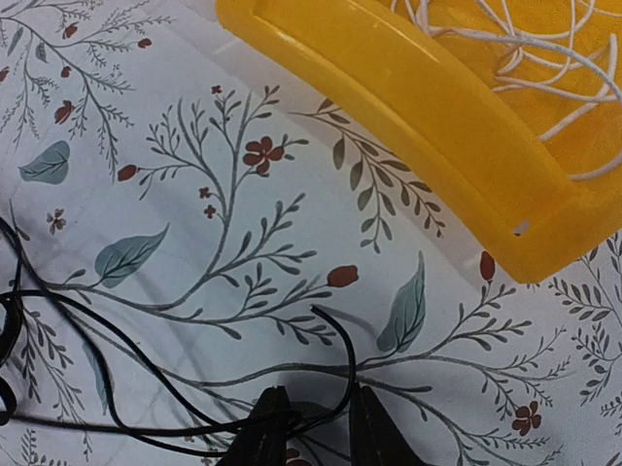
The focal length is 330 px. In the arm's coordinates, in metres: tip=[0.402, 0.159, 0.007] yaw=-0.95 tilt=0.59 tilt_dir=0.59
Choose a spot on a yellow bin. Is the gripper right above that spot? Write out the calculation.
Yellow bin: at (390, 75)
Spot straight below the gripper: (316, 397)
Gap right in the picture ≈ 0.018 m
Gap up in the picture ≈ 0.083 m
Picture right, in the arm's axes = (cos(yaw), sin(yaw)) = (cos(-0.95), sin(-0.95)) = (0.582, -0.813)
Picture up, in the arm's axes = (-sin(yaw), cos(yaw)) = (0.813, 0.582)
Move = gap right * picture right + gap up * picture up = 0.018 * (0.582, -0.813) + 0.083 * (0.813, 0.582) = (0.078, 0.034) m
Target = tip + move = (0.402, 0.159) + (0.078, 0.034) = (0.480, 0.193) m
Distance to move = sqrt(0.078^2 + 0.034^2) = 0.085 m
Lined up (within 0.02 m)? 0.085 >= 0.02, so no
